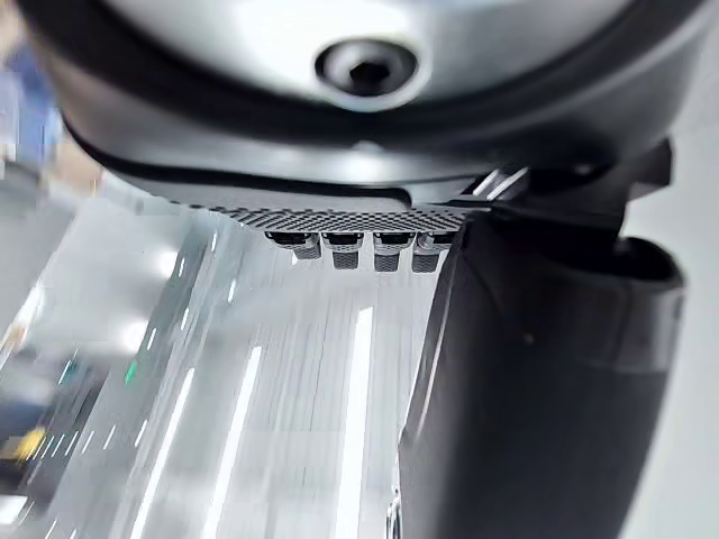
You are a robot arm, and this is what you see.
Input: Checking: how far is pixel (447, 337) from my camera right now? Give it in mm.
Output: 61 millimetres.
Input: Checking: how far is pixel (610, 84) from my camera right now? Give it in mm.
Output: 41 millimetres.
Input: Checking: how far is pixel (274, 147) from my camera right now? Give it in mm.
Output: 48 millimetres.
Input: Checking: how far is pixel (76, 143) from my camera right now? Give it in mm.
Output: 50 millimetres.
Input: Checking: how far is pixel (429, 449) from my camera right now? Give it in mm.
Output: 62 millimetres.
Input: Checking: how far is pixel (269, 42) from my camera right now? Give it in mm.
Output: 38 millimetres.
